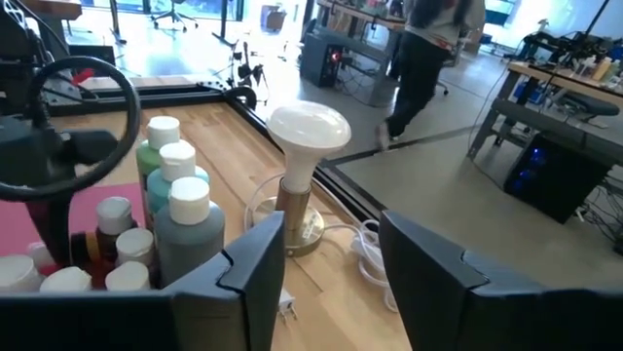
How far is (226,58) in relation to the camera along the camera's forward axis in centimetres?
372.9

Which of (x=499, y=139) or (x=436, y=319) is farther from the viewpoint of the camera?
(x=499, y=139)

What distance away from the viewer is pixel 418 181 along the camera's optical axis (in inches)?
92.41

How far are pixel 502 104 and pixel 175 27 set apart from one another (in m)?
4.13

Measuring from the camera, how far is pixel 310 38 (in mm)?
3578

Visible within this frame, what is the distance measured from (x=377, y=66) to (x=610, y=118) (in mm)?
2655

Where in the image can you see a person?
(428,49)

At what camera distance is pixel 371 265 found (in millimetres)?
389

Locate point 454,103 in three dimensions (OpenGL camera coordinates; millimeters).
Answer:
(1887, 904, -4125)

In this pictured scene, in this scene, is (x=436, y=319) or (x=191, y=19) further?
(x=191, y=19)

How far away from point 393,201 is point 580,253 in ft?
3.95

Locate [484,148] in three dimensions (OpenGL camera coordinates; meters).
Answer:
(1.686, 0.236, -3.045)

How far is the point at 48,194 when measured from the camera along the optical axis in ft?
0.62

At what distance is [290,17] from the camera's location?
188.28 inches

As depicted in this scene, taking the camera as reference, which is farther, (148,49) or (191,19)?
(191,19)

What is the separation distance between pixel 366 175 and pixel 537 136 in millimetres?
1230

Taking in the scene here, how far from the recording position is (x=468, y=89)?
468.6cm

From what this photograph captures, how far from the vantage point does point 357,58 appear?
363.7 cm
